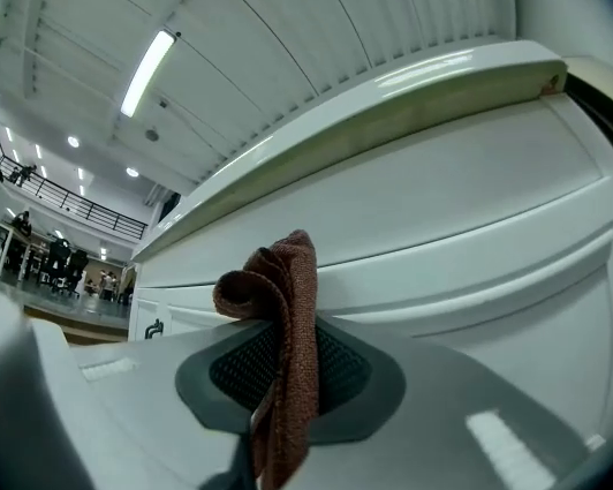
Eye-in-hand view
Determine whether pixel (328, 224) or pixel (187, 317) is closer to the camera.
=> pixel (328, 224)
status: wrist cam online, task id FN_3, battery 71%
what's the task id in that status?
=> The task id is FN_3.
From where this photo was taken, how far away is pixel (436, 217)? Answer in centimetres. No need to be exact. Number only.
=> 10
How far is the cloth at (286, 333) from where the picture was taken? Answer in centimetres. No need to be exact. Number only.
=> 9
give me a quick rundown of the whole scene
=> A brown cloth is held in a dark gripper, close to a white cabinet with moulded panels. Behind it on the left is a large indoor space with people, an upper level with a railing, and a white ceiling with bright lights.
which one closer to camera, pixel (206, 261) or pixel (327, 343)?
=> pixel (327, 343)
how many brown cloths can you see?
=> There is one brown cloth.
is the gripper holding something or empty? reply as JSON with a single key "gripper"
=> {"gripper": "holding something"}
